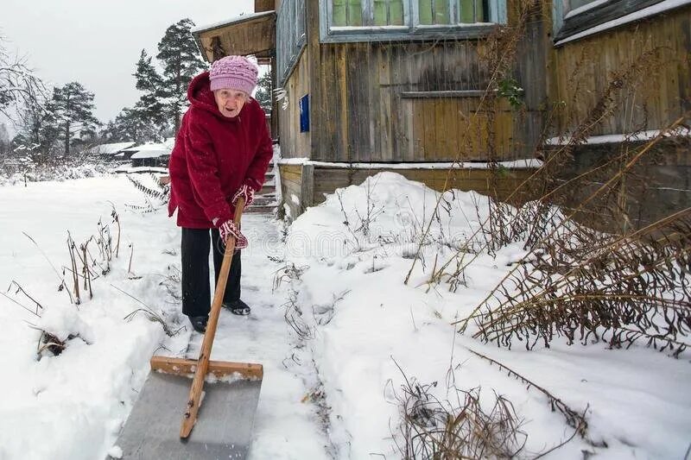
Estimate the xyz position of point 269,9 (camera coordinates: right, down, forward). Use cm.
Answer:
(-210, -613, 1128)

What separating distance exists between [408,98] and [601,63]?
2.05 metres

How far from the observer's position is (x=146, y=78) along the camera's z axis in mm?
35531

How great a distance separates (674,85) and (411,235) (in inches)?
101

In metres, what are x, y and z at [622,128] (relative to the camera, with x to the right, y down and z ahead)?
(2.67, -0.98, 3.91)

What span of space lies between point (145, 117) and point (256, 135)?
38.0 meters

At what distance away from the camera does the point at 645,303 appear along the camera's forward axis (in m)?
1.46

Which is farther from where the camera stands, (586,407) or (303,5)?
(303,5)

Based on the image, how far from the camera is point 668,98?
3.51 m

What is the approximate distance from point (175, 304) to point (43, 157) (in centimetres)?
2029

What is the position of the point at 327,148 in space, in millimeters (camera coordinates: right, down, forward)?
(-225, -1030, 5145)

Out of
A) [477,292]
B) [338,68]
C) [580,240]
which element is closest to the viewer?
[580,240]

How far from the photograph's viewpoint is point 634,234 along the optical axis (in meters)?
1.51

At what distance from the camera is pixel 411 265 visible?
288cm

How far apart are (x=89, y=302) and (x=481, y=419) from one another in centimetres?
243

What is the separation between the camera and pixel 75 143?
52125 mm

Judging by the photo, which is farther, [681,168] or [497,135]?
[497,135]

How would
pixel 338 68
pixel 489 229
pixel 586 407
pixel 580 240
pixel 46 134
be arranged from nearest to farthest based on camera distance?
pixel 586 407 < pixel 580 240 < pixel 489 229 < pixel 338 68 < pixel 46 134

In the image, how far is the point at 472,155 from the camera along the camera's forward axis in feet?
16.6

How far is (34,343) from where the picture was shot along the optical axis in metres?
2.08

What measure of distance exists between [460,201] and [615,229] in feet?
7.91

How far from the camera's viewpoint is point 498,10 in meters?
4.90
